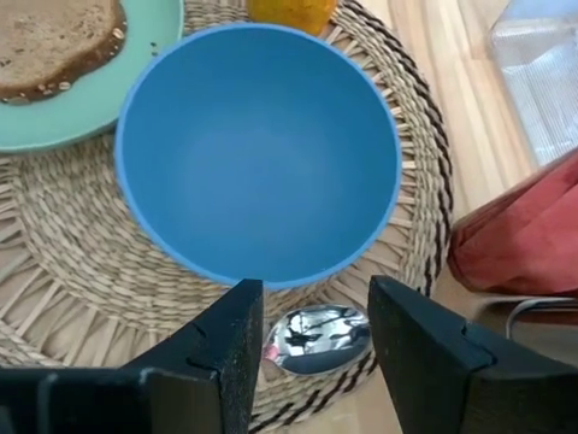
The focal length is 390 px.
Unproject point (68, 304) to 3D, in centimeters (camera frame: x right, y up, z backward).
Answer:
(-13.5, -5.4, -23.5)

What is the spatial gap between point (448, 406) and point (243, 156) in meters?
0.209

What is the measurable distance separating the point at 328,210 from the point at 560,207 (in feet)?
0.395

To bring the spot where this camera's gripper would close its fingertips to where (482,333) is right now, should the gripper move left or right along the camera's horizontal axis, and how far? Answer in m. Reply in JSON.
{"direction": "right", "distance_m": 0.026}

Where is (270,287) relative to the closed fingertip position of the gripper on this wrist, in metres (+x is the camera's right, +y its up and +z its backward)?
(-0.018, -0.014, -0.074)

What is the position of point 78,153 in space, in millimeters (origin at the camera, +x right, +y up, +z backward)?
(-140, 42, -258)

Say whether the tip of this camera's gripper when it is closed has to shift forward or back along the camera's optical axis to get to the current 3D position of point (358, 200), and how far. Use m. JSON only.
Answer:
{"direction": "forward", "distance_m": 0.121}

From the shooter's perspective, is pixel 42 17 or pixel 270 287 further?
pixel 42 17

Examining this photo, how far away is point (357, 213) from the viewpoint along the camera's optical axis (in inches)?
8.83

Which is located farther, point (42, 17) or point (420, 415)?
point (42, 17)

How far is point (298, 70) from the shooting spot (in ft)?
0.791

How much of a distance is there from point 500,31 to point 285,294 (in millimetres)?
317

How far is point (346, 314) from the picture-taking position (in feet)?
0.862

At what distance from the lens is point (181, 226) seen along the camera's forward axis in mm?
216

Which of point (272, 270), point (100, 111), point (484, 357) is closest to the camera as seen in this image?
point (484, 357)

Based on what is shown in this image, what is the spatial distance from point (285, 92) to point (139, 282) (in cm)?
15.3

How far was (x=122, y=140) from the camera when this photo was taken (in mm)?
191

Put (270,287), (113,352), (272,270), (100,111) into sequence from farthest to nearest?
(100,111) > (113,352) > (272,270) > (270,287)

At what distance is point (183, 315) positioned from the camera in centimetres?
24.4

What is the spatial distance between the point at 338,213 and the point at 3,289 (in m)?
0.207

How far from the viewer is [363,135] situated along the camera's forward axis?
235 mm

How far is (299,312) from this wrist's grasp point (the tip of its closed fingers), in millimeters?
154

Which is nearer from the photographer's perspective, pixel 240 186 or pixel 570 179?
pixel 570 179

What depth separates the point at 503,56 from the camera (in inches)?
14.02

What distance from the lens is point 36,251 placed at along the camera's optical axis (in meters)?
0.238

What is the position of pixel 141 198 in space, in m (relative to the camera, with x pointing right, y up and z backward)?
(-0.073, 0.009, -0.192)

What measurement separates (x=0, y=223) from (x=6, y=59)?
0.108 m
